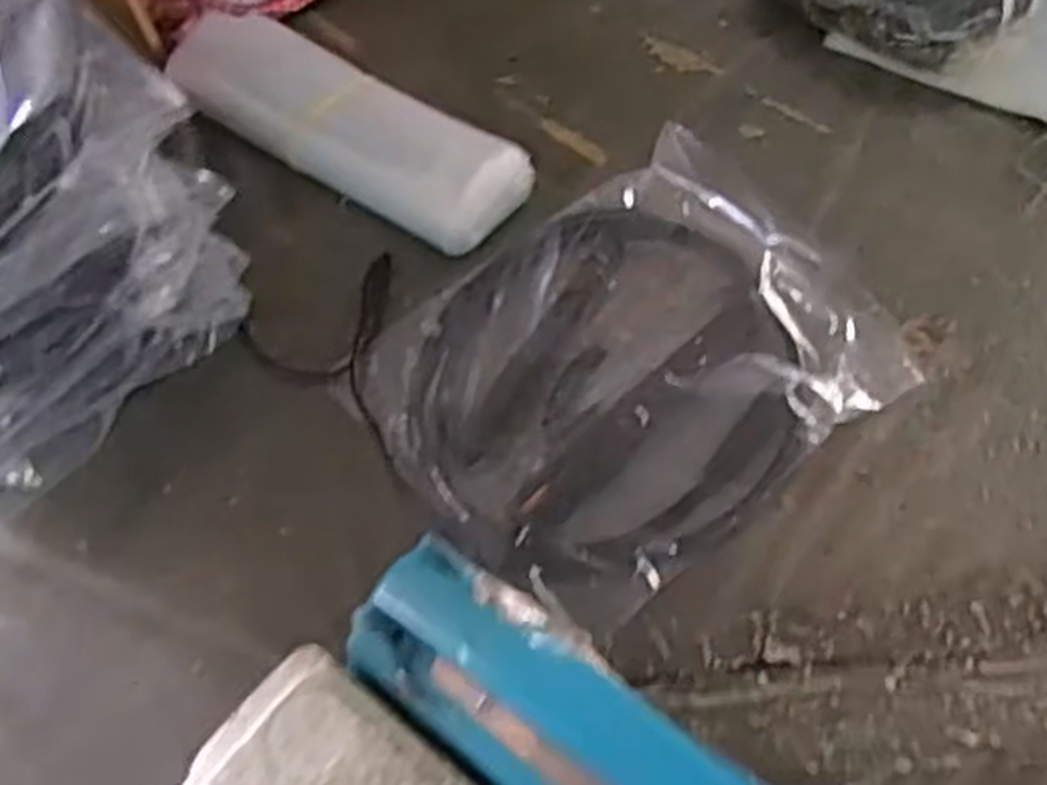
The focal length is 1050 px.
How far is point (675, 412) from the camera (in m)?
0.621
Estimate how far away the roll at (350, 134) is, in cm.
74.5
